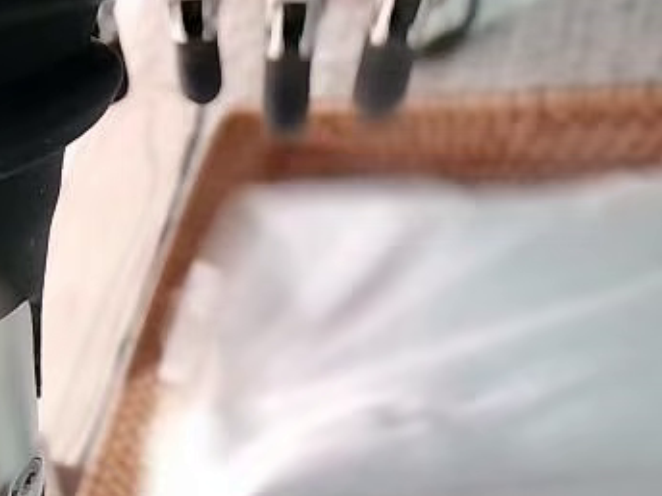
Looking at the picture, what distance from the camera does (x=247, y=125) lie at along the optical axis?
1.286ft

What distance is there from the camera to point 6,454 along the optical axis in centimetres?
7.3

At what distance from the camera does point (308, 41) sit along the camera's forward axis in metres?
0.173

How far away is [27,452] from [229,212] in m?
0.332

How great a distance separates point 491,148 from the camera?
32.1 cm

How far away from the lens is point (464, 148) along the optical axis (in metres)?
0.332

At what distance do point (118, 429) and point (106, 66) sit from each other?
321 millimetres

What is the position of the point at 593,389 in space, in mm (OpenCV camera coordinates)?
(85, 47, 227)

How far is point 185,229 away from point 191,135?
0.601 m

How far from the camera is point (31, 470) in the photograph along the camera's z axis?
0.262 ft

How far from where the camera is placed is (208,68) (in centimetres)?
16.9

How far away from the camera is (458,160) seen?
0.344 meters

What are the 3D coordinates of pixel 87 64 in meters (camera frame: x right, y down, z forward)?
(-0.026, -0.020, 0.062)

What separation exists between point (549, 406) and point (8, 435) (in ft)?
0.632

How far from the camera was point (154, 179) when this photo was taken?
37.32 inches

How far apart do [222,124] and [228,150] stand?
0.019 m

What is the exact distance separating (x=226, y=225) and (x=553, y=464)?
24.6cm

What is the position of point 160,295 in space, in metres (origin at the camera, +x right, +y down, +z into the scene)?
(-0.103, 0.029, 0.359)
